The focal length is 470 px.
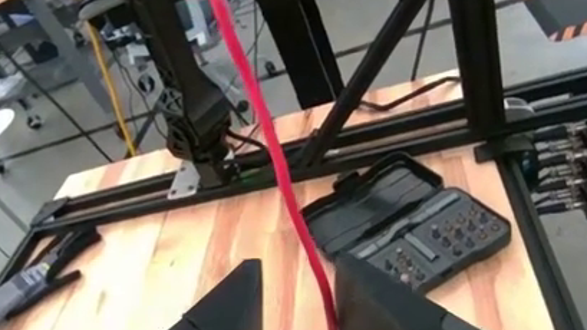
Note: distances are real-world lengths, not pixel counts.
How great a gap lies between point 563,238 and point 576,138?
80.8cm

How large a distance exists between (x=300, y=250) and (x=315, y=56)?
588 millimetres

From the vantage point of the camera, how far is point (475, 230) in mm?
468

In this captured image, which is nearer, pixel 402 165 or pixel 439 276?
pixel 439 276

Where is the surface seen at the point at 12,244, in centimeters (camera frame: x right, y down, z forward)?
(-151.6, 42.5, 235.2)

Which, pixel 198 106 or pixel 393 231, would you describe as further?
pixel 198 106

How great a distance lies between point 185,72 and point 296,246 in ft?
0.82

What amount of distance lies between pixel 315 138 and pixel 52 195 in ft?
8.23

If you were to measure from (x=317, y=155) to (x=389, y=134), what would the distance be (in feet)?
0.34

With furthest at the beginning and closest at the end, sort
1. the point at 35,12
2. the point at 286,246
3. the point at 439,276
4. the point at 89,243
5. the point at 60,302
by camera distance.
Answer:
the point at 35,12 → the point at 89,243 → the point at 60,302 → the point at 286,246 → the point at 439,276

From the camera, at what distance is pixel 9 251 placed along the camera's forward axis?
231.0 cm

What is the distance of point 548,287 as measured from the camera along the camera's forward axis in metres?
0.41

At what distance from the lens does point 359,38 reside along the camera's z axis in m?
2.71

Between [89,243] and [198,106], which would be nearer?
[198,106]

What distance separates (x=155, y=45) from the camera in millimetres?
541

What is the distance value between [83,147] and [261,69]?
52.16 inches

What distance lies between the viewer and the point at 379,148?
0.62m

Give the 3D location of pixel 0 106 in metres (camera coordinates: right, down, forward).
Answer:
(-2.060, -0.414, 3.131)

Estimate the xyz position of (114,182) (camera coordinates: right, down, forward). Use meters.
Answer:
(-0.333, 0.033, 0.837)

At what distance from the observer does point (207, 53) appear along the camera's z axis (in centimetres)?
253.7

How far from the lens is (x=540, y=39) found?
2.01 meters

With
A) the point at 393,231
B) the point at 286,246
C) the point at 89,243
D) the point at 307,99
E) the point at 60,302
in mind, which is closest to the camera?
the point at 393,231

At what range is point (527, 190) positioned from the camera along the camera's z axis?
50.9 cm
